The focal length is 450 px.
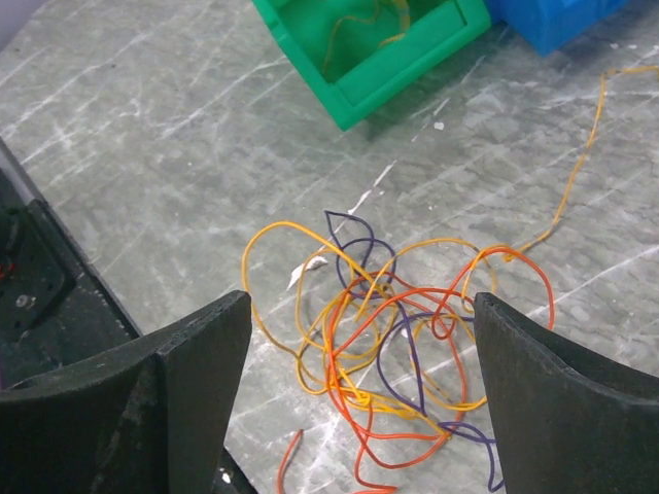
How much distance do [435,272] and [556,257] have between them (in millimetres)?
71

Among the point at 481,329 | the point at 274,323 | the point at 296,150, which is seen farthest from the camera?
the point at 296,150

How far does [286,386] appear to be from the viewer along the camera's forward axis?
291 millimetres

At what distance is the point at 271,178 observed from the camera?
346 millimetres

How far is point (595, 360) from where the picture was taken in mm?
82

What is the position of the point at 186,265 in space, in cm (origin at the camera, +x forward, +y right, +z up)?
(35.4, -10.8, -1.4)

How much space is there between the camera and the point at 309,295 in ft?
0.996

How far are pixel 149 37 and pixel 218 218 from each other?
0.761ft

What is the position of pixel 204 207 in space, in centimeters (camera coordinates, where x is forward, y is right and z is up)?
(36.4, -9.8, 3.1)

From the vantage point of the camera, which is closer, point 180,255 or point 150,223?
point 180,255

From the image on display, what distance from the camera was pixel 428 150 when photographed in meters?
0.299

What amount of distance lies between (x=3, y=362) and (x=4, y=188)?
0.567 ft

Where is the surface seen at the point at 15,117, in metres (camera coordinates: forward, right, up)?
(0.508, -0.332, 0.138)

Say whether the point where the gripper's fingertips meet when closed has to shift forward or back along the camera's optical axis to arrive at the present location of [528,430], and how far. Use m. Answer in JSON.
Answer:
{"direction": "back", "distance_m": 0.059}

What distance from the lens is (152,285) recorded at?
14.25 inches

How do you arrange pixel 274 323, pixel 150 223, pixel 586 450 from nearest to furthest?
pixel 586 450
pixel 274 323
pixel 150 223

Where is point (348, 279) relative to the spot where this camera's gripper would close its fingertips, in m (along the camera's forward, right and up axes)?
(0.147, 0.003, -0.003)

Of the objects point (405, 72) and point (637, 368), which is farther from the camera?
point (405, 72)

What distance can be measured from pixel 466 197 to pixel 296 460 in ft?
0.638

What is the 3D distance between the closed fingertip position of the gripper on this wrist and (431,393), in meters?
0.133

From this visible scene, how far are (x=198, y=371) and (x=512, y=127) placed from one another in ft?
0.824

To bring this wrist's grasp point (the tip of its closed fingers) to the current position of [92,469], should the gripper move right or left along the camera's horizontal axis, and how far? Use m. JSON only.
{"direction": "left", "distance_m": 0.046}

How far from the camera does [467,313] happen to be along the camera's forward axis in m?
0.258

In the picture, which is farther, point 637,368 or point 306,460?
point 306,460

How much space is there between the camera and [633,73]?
10.13 inches

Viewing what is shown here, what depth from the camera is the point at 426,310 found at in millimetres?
268

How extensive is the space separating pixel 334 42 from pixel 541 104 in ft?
0.565
